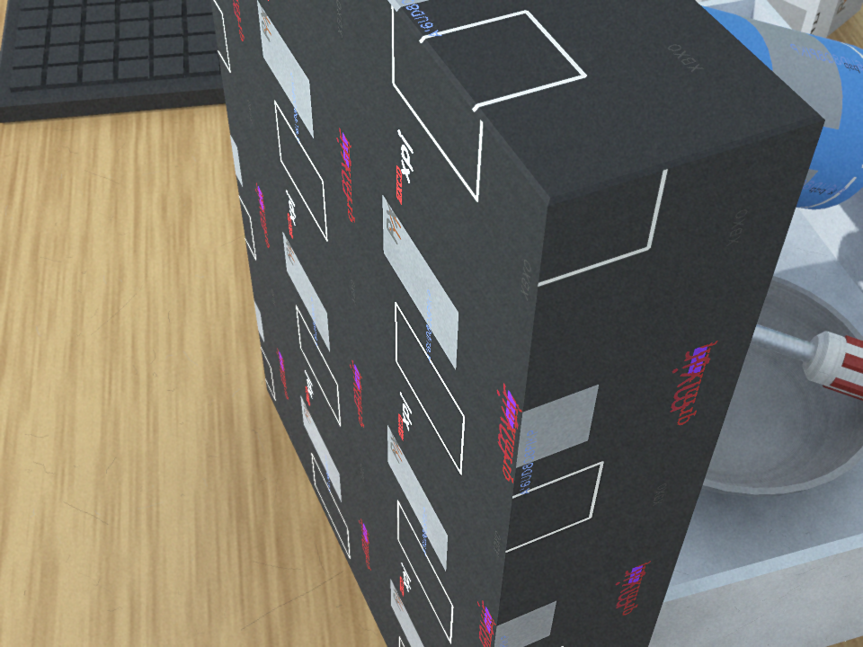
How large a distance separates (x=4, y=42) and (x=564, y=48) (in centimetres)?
53.1

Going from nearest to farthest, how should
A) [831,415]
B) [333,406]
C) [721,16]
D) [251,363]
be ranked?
[333,406]
[721,16]
[831,415]
[251,363]

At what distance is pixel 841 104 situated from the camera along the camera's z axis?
1.515ft

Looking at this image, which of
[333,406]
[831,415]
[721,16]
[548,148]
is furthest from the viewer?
[831,415]

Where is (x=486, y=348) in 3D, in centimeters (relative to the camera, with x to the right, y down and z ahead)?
(1.1, 0.5, 22.2)

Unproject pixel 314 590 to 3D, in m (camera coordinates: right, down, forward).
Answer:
(-0.045, 0.102, 0.441)

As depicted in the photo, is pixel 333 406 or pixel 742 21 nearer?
pixel 333 406

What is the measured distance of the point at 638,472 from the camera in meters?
0.253

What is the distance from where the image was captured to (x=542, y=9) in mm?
211

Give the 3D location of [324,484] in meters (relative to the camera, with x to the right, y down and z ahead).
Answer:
(-0.041, 0.062, 0.443)

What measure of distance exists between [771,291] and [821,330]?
27mm

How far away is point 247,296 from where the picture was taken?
543 mm

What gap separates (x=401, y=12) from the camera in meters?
0.210

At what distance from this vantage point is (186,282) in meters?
0.548

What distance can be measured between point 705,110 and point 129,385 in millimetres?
366

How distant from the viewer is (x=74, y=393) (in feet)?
1.648

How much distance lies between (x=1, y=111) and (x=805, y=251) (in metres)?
0.422

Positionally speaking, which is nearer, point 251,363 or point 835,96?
point 835,96

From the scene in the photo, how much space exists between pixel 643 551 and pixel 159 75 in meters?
0.441

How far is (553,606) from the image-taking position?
283mm

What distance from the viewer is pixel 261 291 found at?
440 millimetres
